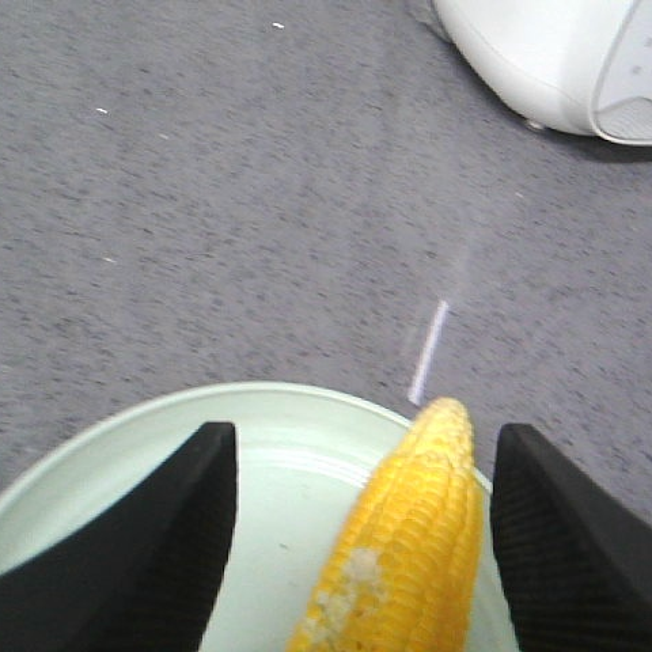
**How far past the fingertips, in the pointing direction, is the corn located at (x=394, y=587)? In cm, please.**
Looks like 3.4 centimeters.

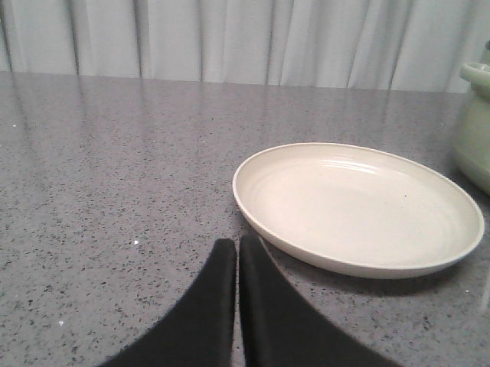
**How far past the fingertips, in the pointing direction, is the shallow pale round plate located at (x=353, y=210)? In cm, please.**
Looks like 19.0 centimeters.

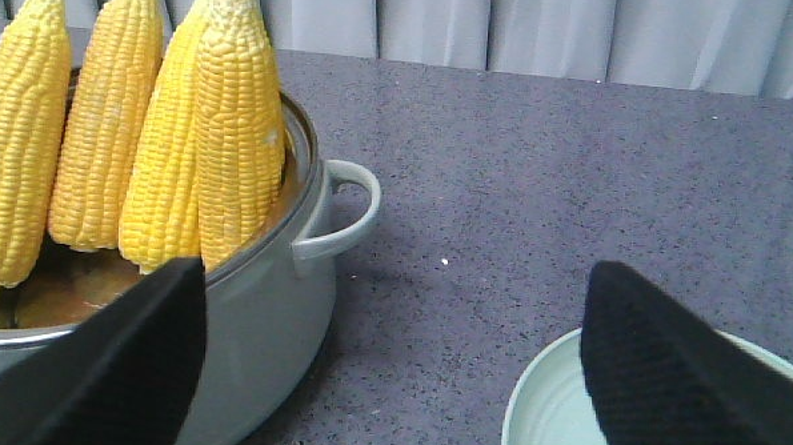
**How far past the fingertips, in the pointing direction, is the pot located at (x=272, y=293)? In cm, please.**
Looks like 16.7 centimeters.

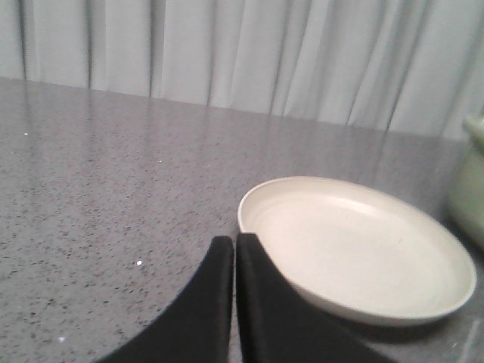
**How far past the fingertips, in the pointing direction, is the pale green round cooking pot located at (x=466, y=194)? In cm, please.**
Looks like 22.9 centimeters.

